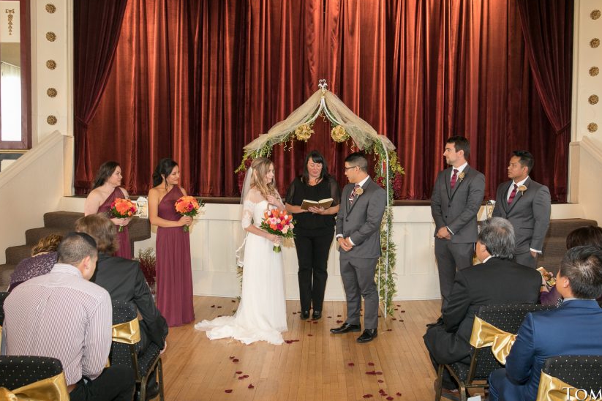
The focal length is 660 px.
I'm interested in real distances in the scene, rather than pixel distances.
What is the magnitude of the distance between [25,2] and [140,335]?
6.28 metres

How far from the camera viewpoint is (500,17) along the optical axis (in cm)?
977

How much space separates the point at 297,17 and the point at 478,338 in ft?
24.3

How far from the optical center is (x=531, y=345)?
2.97 meters

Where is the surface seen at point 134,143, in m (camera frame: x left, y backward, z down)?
(2.55, -10.19, -0.88)

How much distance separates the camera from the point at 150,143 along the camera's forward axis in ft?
33.4

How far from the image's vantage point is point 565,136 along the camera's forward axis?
9.13 metres

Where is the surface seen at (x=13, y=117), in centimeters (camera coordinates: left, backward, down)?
(389, -901, -112)

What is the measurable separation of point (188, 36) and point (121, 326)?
7158 mm

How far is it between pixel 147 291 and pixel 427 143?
6605 millimetres

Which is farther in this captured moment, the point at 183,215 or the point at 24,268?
the point at 183,215

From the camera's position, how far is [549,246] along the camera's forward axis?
306 inches

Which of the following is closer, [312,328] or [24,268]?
[24,268]

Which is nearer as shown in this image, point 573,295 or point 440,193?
point 573,295

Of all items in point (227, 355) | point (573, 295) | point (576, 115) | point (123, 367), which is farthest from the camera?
point (576, 115)

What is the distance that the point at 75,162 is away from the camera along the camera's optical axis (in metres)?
9.52

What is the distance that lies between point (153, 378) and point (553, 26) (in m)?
7.27

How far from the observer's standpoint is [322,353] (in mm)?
5854

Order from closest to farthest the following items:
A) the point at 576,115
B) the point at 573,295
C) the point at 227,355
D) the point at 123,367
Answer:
the point at 573,295, the point at 123,367, the point at 227,355, the point at 576,115

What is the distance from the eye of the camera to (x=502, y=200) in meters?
6.20

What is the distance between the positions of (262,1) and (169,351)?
6027 mm

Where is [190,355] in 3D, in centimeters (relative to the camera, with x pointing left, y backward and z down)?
(96, -579, 135)

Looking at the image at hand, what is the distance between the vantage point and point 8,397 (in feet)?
8.77
